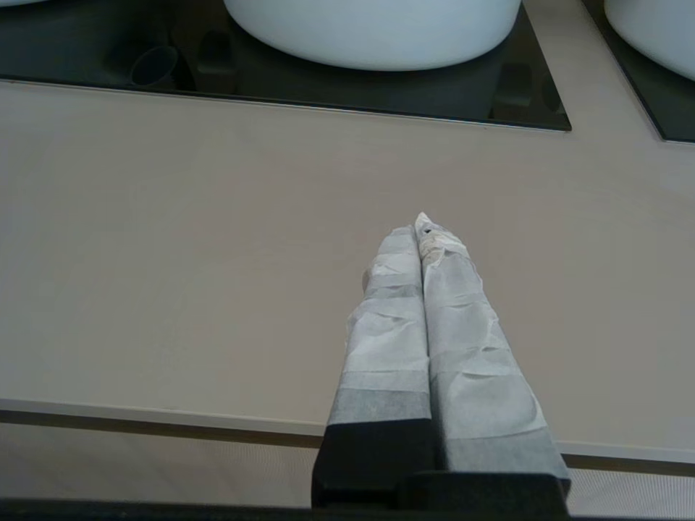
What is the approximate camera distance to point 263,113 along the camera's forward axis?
0.390 metres

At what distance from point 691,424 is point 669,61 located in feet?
1.222

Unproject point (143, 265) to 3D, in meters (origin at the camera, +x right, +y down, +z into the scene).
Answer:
(-0.122, 0.003, 0.290)

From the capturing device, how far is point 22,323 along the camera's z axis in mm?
265

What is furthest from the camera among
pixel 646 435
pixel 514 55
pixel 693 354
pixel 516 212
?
pixel 514 55

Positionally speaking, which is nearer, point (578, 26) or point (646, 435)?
point (646, 435)

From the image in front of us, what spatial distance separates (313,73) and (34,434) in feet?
1.123

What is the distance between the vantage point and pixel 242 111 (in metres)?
0.391

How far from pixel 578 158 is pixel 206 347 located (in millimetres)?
306

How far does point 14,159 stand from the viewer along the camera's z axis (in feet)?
1.149

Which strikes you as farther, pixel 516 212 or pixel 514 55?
pixel 514 55

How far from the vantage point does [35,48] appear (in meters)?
0.446

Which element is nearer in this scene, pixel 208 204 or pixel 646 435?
pixel 646 435

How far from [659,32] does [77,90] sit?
533mm

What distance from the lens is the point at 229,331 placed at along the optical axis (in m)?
0.261

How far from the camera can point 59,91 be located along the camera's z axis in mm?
405

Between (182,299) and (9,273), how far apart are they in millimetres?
105

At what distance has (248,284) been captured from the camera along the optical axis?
0.281 meters

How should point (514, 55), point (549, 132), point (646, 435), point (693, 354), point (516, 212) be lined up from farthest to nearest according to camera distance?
point (514, 55)
point (549, 132)
point (516, 212)
point (693, 354)
point (646, 435)

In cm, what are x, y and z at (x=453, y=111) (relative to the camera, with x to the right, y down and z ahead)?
(9.2, -12.8, 39.5)

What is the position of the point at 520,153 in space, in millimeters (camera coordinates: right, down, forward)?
(137, -85, 362)

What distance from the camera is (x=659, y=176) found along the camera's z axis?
1.133 ft

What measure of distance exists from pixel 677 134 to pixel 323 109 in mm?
302
